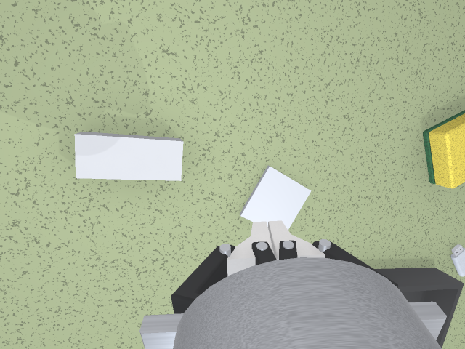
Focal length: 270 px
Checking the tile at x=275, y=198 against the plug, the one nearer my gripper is the tile.
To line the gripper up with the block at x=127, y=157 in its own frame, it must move 1.5 cm up.
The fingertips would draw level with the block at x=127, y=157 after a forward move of 6.9 cm.
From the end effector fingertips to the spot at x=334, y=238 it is 18.5 cm.
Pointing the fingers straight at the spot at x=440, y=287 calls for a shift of 22.2 cm right and 16.2 cm down.
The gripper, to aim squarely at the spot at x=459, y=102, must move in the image up.
